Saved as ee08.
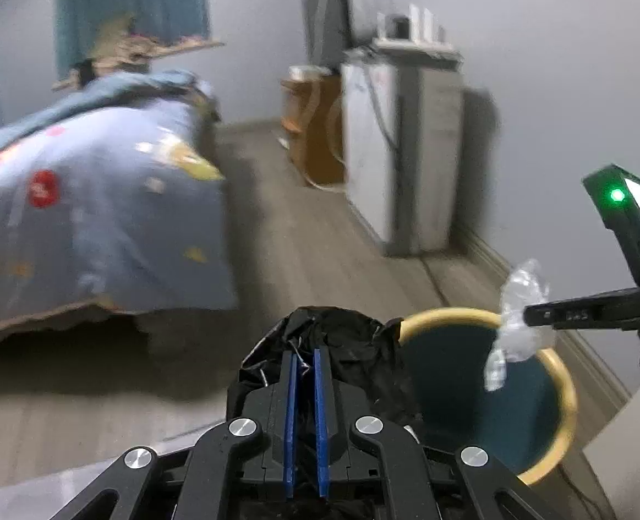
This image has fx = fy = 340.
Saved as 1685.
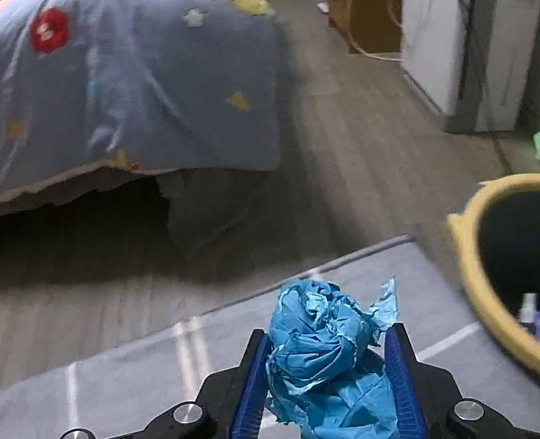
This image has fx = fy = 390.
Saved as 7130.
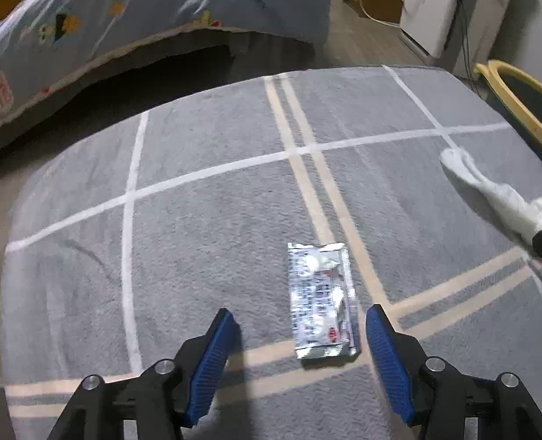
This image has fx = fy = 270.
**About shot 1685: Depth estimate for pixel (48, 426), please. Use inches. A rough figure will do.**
11 in

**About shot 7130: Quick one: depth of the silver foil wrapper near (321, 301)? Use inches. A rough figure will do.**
5 in

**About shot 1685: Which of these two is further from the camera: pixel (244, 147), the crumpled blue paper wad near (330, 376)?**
Pixel (244, 147)

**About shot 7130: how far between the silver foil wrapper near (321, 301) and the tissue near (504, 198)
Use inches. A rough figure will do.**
6 in

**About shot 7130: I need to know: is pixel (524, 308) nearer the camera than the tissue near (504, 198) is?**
Yes

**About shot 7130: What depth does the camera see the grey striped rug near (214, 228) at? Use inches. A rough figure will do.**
6 in

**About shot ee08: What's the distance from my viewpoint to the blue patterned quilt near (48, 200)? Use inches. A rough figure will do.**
19 in

